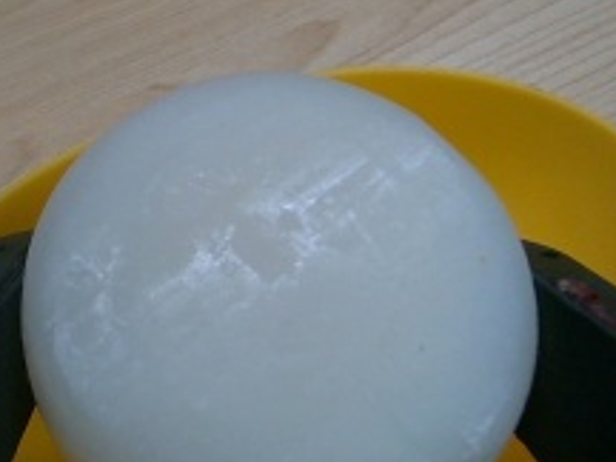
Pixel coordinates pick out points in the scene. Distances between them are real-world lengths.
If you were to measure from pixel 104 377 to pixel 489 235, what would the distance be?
0.158 ft

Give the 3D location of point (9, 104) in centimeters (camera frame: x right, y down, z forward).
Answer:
(-8.1, -3.5, 15.8)

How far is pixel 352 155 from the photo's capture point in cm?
7.7

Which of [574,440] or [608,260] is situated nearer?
[574,440]

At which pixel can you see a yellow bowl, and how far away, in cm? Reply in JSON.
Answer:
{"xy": [594, 181], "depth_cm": 11.0}

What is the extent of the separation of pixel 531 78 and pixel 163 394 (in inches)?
6.02

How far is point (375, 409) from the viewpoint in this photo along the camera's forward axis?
2.67 inches

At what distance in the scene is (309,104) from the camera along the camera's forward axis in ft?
0.263

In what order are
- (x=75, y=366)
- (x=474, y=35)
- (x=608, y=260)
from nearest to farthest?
(x=75, y=366), (x=608, y=260), (x=474, y=35)

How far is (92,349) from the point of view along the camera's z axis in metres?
0.066

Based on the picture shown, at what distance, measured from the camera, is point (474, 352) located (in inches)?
2.88

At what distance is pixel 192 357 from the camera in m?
0.066

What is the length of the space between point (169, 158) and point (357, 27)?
12.5cm

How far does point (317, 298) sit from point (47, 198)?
40 mm

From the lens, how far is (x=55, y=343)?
6.6cm

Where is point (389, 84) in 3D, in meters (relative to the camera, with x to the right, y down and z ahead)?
(0.013, -0.025, 0.110)

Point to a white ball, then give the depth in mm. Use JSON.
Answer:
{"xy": [275, 315], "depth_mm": 68}

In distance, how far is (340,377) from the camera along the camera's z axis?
0.068 metres

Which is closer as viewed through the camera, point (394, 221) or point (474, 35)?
point (394, 221)
